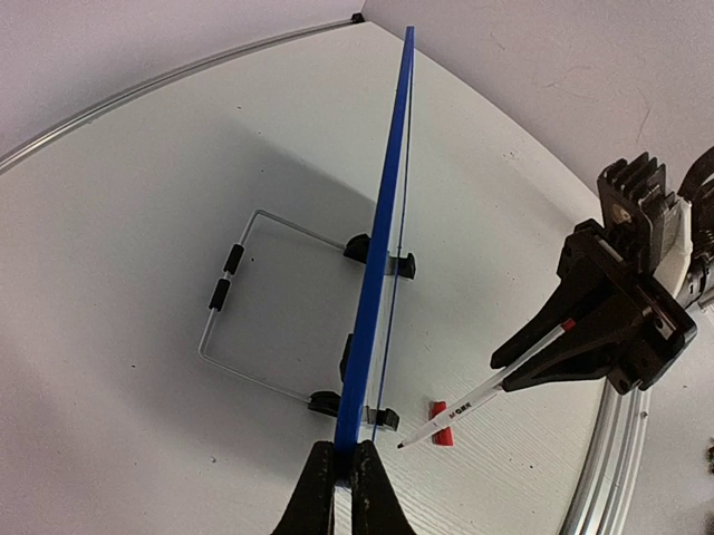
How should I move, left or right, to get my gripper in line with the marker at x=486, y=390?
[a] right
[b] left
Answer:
a
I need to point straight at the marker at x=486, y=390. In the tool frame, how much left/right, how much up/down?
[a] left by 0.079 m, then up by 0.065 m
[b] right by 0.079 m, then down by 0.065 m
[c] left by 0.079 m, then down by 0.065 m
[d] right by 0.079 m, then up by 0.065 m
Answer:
b
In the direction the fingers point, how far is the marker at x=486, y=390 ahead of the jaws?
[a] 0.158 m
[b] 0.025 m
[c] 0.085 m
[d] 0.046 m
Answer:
c
